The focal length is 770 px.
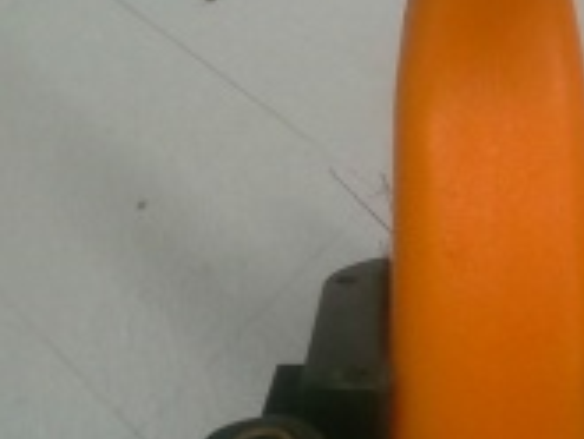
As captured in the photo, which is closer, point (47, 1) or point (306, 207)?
point (306, 207)

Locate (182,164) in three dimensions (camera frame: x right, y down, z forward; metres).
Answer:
(-0.031, -0.016, 0.237)

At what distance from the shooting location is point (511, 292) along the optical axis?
80 mm

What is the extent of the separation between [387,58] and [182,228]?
8.3 centimetres

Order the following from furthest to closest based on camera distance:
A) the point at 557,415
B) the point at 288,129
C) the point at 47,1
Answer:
the point at 47,1
the point at 288,129
the point at 557,415

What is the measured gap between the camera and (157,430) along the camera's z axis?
0.199 m

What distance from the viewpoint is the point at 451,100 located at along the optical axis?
0.088 meters

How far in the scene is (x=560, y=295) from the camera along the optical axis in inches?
3.09

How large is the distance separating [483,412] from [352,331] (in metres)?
0.019

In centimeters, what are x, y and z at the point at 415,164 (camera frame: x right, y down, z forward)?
(1.4, -0.6, 8.8)

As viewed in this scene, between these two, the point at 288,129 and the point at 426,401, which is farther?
the point at 288,129

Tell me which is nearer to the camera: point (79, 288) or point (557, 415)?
point (557, 415)

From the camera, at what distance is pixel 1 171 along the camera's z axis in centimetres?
24.6

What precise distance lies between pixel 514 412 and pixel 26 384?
0.166m

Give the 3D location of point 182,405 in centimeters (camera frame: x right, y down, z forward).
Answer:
(-2.8, 4.8, 20.1)

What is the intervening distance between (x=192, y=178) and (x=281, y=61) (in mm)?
48

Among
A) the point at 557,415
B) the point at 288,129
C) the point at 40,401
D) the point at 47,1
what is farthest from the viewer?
the point at 47,1

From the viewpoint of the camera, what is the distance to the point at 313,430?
0.074 m

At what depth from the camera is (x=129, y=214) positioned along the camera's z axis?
23.2 cm

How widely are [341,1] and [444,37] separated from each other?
173mm

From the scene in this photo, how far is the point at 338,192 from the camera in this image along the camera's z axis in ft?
0.734

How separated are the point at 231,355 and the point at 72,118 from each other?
96 millimetres

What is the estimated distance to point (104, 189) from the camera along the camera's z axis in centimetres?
23.7
